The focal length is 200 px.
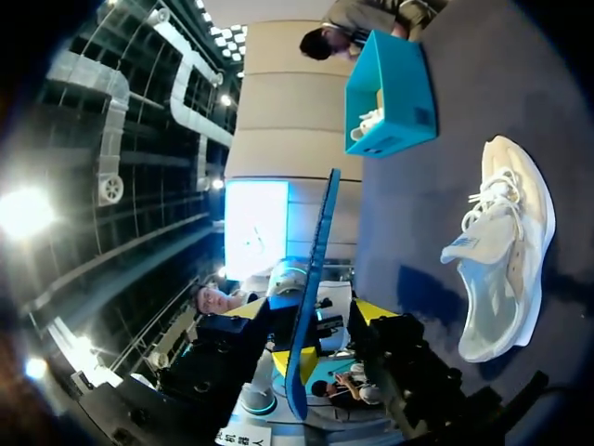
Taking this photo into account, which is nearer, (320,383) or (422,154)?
(422,154)

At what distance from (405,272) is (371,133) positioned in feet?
1.260

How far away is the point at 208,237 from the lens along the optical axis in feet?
22.090

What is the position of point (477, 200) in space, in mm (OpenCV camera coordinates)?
(204, -35, 172)

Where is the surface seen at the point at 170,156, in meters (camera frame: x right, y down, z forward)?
(-4.230, -2.173, 4.510)

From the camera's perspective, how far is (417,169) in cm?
44.4

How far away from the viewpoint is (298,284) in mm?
331

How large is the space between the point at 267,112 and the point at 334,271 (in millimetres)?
2056

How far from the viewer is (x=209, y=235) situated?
6794 mm

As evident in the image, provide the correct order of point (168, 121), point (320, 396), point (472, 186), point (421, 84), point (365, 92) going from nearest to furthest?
point (472, 186) → point (421, 84) → point (365, 92) → point (320, 396) → point (168, 121)

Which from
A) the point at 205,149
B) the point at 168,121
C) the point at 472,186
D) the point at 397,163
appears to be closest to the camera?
the point at 472,186

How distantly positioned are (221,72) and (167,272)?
7182 mm

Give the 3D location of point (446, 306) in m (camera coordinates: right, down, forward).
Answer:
(0.280, 0.159, 0.306)

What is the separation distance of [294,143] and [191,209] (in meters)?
5.530

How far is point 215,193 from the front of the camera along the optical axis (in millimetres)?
6532

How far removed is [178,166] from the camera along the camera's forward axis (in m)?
4.944

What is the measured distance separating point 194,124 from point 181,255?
431.5cm

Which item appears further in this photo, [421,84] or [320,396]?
[320,396]

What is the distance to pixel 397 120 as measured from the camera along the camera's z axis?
1.083ft

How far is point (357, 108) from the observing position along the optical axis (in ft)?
2.139

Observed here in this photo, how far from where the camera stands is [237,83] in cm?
506.3

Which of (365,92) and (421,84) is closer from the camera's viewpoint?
(421,84)

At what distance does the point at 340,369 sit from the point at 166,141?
22.284ft
